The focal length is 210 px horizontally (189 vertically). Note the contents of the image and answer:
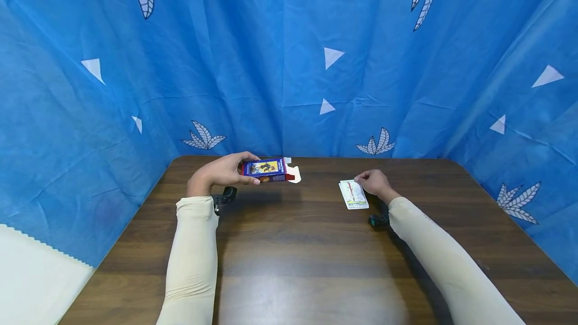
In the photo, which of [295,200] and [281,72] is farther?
[295,200]

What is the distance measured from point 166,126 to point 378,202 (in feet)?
2.213

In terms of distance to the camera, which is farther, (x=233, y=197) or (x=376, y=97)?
(x=376, y=97)

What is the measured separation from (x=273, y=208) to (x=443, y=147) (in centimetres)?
62.7

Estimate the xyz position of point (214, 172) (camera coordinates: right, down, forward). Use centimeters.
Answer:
(-14.9, 2.1, 41.1)

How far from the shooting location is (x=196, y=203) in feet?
1.243

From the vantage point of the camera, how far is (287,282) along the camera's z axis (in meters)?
0.424

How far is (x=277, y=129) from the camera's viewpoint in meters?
0.652

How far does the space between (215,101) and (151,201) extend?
0.359 metres

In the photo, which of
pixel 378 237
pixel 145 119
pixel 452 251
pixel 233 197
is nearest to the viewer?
pixel 452 251

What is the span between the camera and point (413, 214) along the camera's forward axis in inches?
17.03

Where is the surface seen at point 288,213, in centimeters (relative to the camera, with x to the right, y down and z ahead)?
(-0.3, 15.3, 55.6)

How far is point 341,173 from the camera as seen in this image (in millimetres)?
687

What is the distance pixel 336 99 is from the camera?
59.7 centimetres

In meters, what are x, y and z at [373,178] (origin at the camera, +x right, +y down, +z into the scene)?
(0.228, 0.047, 0.562)

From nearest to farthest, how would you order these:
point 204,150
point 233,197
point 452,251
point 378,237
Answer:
point 452,251
point 233,197
point 378,237
point 204,150

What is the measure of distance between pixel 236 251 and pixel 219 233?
0.235 feet

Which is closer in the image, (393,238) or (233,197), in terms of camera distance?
(233,197)

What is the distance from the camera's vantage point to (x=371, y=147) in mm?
708

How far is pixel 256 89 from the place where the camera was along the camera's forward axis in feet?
1.877

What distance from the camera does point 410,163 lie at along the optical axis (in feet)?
2.406

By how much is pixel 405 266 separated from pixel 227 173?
17.58 inches

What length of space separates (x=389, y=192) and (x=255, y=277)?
0.371 metres
